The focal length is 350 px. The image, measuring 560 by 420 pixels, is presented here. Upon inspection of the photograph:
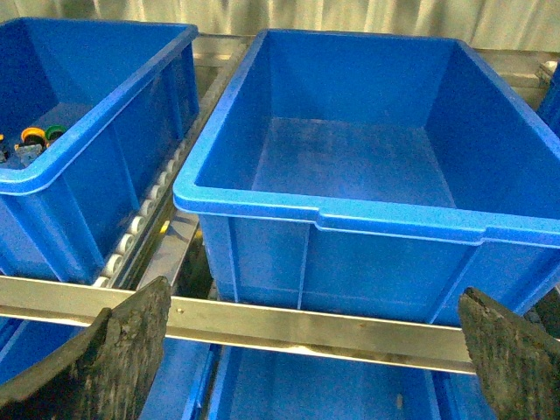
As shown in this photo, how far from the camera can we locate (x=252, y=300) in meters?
0.376

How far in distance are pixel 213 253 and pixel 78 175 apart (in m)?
0.163

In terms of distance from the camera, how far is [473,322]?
9.5 cm

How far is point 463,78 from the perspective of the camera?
0.543 m

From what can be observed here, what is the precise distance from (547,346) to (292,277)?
268mm

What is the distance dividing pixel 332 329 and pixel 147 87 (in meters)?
0.406

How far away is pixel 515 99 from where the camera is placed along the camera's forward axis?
40.6 cm

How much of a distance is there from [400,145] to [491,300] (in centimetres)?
60.2

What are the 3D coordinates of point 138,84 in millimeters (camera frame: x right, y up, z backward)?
(-176, 163, -431)

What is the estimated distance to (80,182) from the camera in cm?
35.3

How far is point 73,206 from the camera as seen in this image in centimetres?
34.6

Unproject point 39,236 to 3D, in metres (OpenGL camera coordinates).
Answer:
(-0.236, -0.021, -0.339)

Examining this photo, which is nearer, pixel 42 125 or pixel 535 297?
pixel 535 297

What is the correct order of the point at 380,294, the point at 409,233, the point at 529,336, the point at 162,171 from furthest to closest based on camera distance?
the point at 162,171 > the point at 380,294 > the point at 409,233 > the point at 529,336

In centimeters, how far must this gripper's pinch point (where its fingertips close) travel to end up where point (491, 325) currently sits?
4.7

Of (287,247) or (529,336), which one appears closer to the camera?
(529,336)

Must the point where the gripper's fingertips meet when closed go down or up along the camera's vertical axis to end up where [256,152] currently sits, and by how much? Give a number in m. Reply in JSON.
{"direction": "up", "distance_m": 0.125}

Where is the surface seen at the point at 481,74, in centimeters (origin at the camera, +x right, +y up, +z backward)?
(28.2, 19.7, -48.5)

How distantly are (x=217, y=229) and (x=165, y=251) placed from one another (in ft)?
0.533

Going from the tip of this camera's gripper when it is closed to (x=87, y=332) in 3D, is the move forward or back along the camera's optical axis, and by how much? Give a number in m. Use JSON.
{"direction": "back", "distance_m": 0.027}

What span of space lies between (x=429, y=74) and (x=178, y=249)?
0.532m

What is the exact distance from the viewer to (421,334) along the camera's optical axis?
0.327 meters

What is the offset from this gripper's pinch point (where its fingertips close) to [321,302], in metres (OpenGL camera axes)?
(0.034, -0.068, -0.260)

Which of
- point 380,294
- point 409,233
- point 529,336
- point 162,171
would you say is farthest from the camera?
point 162,171

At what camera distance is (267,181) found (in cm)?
56.6

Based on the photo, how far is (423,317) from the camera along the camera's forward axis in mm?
355

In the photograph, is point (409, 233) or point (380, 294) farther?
point (380, 294)
